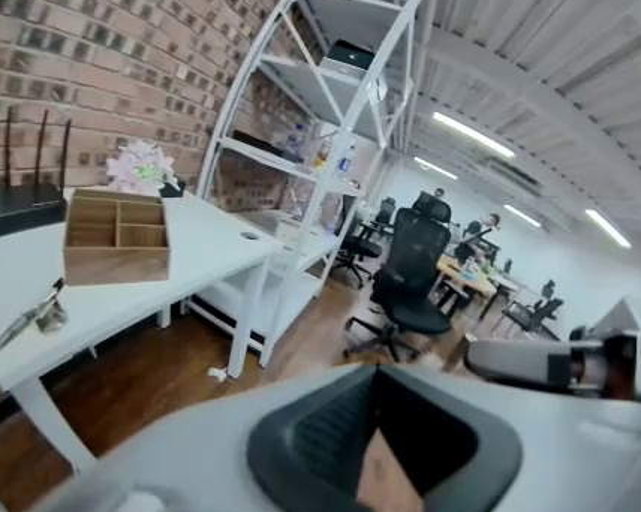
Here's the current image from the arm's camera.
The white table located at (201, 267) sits 50.6 centimeters from the camera.
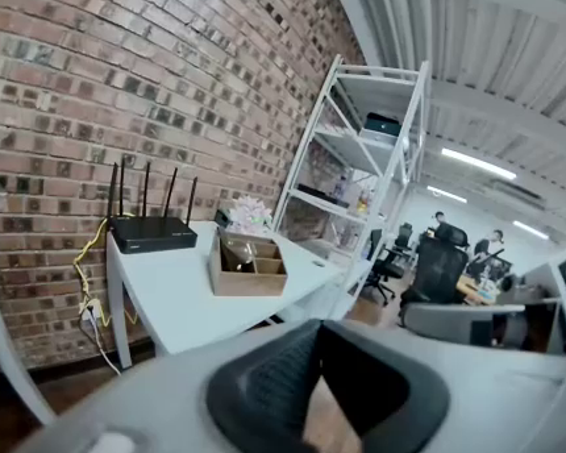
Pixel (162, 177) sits 70.8 centimeters from the camera.
